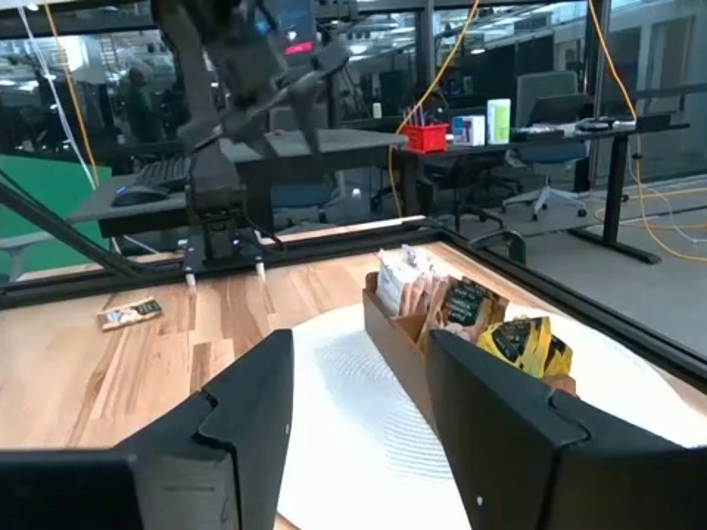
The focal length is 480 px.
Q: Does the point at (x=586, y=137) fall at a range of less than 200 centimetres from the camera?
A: Nope.
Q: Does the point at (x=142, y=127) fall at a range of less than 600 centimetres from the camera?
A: Yep.
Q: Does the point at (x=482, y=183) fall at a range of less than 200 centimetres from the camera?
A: Nope.
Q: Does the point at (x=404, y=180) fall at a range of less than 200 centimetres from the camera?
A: Nope.
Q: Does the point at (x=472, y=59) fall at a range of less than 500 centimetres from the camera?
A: Yep.
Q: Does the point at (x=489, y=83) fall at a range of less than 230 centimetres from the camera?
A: Nope.
